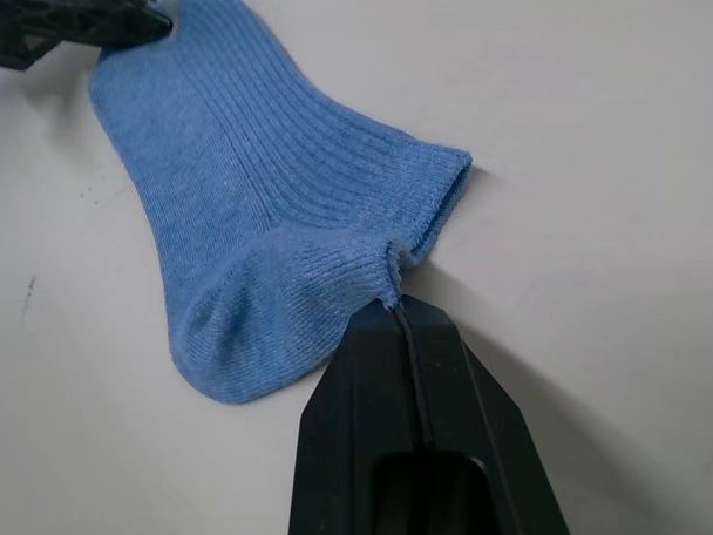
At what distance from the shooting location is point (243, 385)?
0.118 meters

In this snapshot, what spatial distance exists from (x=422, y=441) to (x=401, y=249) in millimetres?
55

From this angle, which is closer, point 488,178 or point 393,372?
point 393,372

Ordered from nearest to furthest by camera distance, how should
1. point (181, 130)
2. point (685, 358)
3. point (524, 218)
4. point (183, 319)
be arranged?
point (685, 358)
point (524, 218)
point (183, 319)
point (181, 130)

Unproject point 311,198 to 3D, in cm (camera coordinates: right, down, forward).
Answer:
(-1.3, -2.0, 13.5)

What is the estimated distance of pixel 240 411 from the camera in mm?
117

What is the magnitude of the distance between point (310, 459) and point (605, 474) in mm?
61

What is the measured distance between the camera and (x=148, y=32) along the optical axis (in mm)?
207

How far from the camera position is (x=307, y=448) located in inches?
2.37

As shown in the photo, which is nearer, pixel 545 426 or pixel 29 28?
pixel 545 426

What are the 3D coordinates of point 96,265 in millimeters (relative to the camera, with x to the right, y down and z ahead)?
(-96, -1, 167)

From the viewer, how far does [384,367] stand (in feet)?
0.224

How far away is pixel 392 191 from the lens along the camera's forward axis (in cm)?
12.3

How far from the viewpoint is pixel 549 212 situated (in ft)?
0.354

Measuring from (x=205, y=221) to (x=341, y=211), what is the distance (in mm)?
53

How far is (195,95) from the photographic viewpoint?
18.4cm

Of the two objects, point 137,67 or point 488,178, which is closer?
point 488,178

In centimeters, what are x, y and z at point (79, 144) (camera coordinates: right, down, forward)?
(-12.7, -5.6, 20.7)

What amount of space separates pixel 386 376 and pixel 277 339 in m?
0.055

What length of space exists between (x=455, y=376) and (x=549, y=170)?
6.8cm

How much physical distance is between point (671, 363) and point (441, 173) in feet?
0.214

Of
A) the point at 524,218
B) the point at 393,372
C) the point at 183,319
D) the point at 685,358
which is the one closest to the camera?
the point at 393,372

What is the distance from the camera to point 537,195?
0.110 meters
